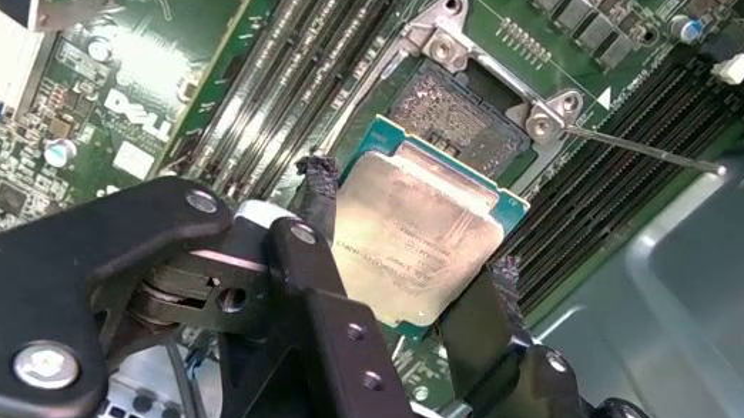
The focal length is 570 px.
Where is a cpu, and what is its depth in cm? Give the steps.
Position in the image: (425, 238)
Opposite edges: (338, 191), (475, 273)
Size in the image = √((475 − 338)² + (273 − 191)²) = 160 px
Real size ≈ 4.2 cm
Depth = focal length × real size / size in the image = 570 × 4.2 / 160 = 15.0 cm
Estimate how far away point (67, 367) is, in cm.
6.2
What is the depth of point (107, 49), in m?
0.198
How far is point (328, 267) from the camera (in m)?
0.105
